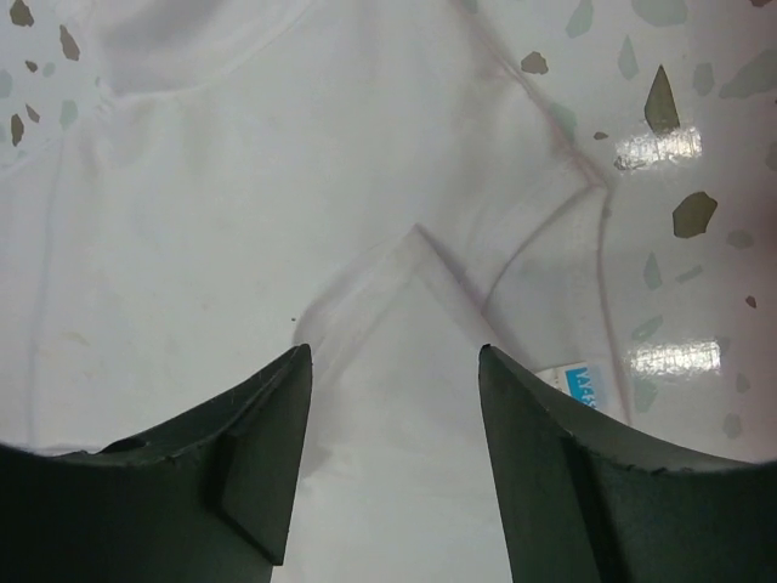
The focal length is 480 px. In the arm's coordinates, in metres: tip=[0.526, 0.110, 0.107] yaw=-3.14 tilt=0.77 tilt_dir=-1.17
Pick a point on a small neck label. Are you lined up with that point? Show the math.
Small neck label: at (584, 386)
Spot straight below the gripper: (461, 303)
Error right in the image ≈ 0.059 m
Error up in the image ≈ -0.036 m
Image right, in the arm's axes = (cos(yaw), sin(yaw)) = (cos(-3.14), sin(-3.14)) = (-1.000, -0.002)
Image up, in the arm's axes = (-sin(yaw), cos(yaw)) = (0.002, -1.000)
Move = error right × image right + error up × image up = 0.059 × (-1.000, -0.002) + (-0.036) × (0.002, -1.000) = (-0.059, 0.036) m
Target = tip + move = (0.526, 0.110) + (-0.059, 0.036) = (0.467, 0.146) m
Distance to move = √((-0.059)² + 0.036²) = 0.069 m
Lined up (within 0.02 m)? 0.069 ≥ 0.02, so no
